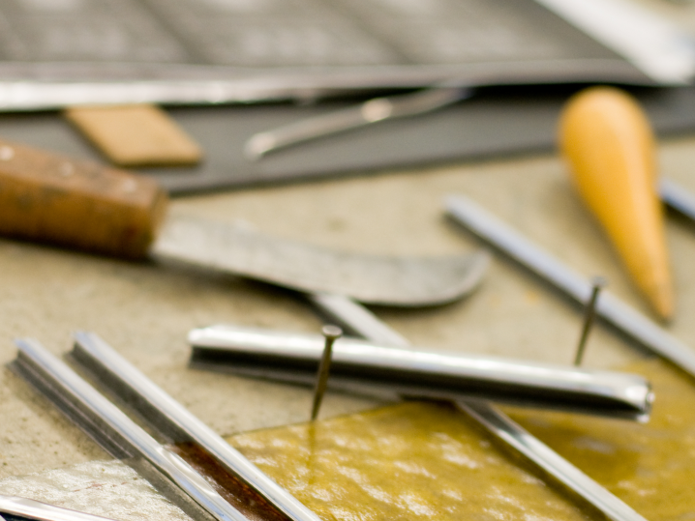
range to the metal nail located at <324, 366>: 29.5 cm
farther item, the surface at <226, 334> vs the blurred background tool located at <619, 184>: the blurred background tool located at <619, 184>
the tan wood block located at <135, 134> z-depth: 40.3 cm
